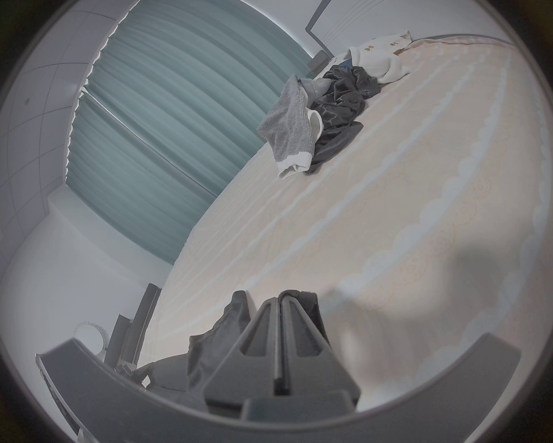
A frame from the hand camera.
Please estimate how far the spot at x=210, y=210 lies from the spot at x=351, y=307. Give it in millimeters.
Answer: 1083 millimeters
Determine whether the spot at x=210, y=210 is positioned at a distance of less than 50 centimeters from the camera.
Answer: no
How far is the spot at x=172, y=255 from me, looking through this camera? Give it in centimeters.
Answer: 208.4 centimeters
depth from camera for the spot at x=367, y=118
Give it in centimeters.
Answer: 21.4 centimeters
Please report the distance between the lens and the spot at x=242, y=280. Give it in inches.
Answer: 8.5 inches
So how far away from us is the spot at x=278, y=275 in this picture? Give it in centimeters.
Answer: 16.6 centimeters
